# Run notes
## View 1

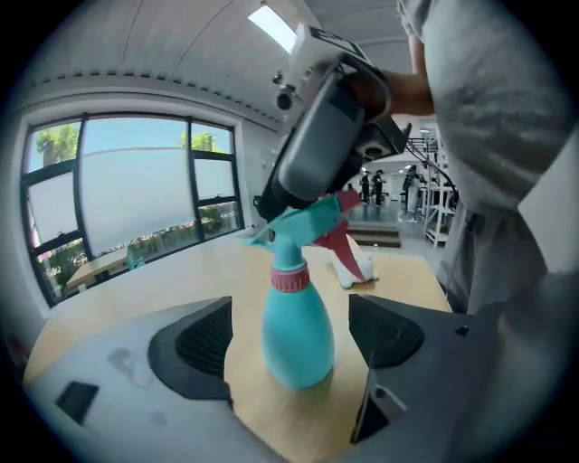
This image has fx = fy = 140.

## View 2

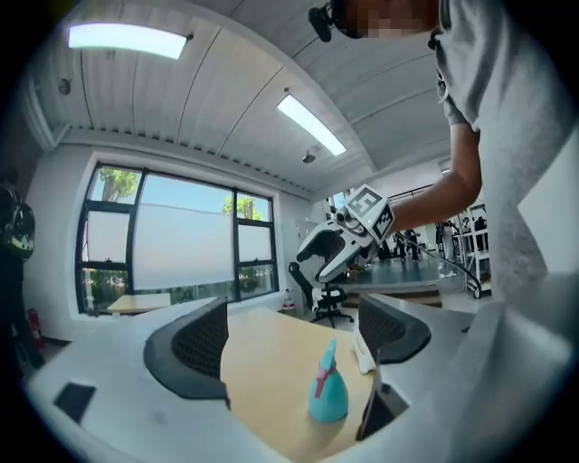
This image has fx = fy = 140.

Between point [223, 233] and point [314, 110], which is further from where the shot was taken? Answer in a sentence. Of the pair point [314, 110] and point [223, 233], the one farther out is point [223, 233].
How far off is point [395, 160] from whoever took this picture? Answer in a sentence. The distance from the camera to point [395, 160] is 230 cm.
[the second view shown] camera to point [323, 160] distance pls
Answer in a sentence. The z-distance from the camera to point [323, 160] is 254 cm.
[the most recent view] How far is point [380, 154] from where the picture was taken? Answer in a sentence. In camera coordinates, point [380, 154] has a depth of 230 cm.
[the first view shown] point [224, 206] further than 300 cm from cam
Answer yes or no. no
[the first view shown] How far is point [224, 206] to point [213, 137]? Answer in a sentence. distance from point [224, 206] to point [213, 137] is roughly 139 cm
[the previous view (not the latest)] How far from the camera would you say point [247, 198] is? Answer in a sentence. The scene depth at point [247, 198] is 261 cm.
